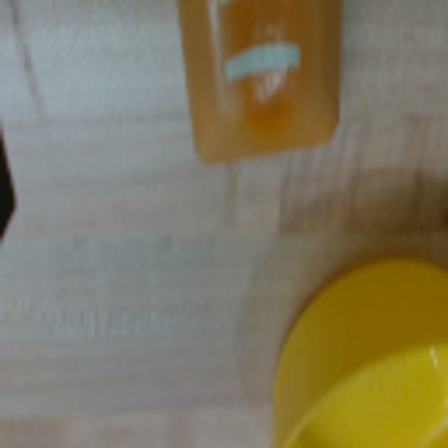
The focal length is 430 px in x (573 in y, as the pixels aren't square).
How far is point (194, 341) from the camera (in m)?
0.184
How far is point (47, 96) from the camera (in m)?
0.140
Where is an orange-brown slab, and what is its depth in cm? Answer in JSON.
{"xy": [257, 75], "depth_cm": 11.3}
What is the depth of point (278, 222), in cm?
16.2
